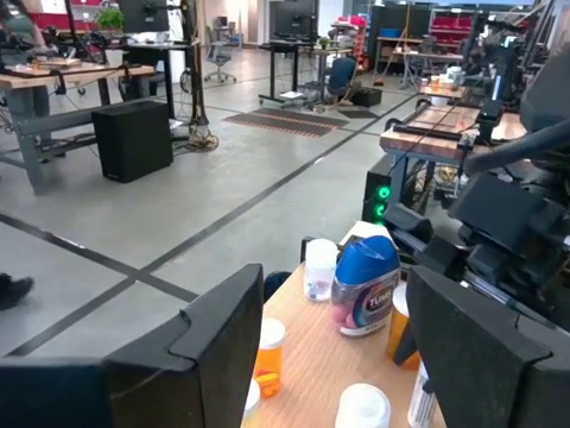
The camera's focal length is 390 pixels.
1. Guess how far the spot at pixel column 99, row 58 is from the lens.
The depth is 334.7cm.
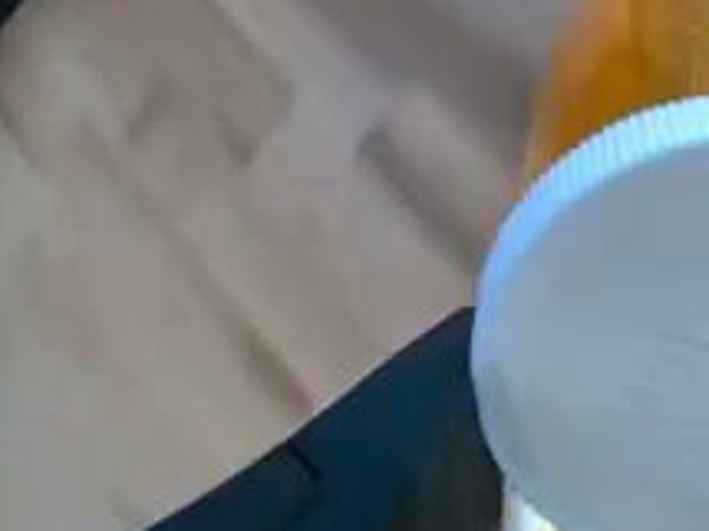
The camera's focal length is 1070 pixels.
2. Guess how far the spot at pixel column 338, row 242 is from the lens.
The depth is 48.8cm.
